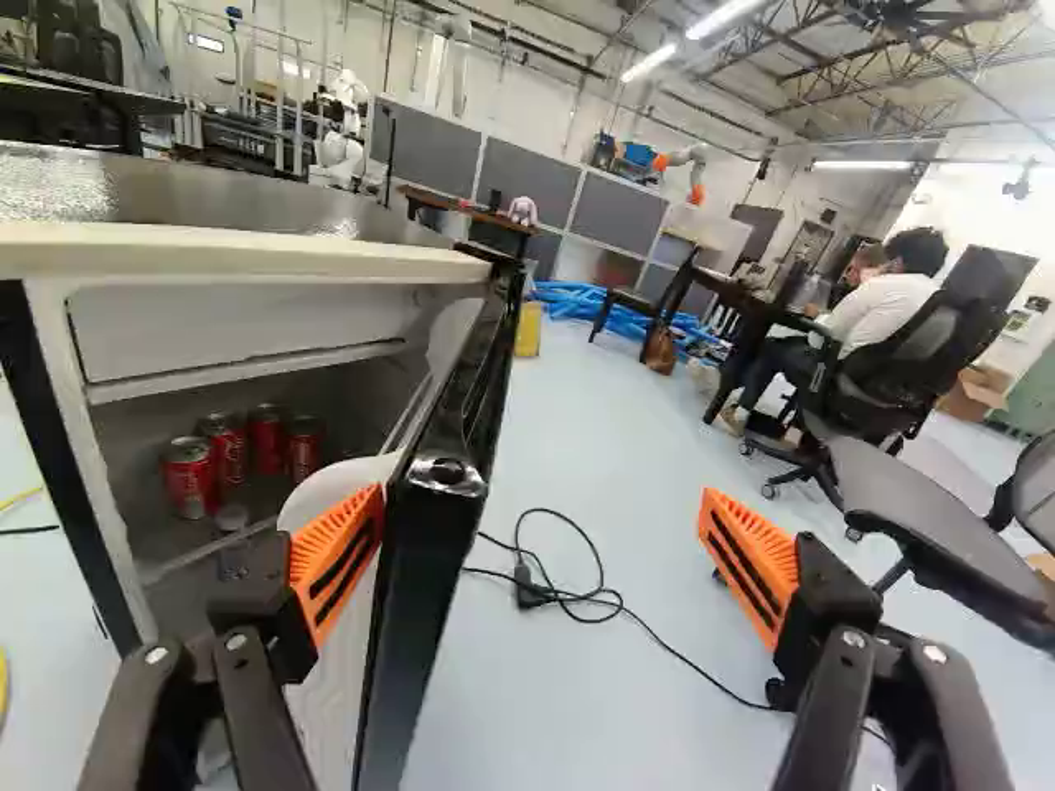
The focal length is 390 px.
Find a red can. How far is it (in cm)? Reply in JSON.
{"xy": [188, 454], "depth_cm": 49.2}
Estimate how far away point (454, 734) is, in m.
0.74
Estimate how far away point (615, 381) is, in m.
2.68
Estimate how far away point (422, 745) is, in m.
0.71
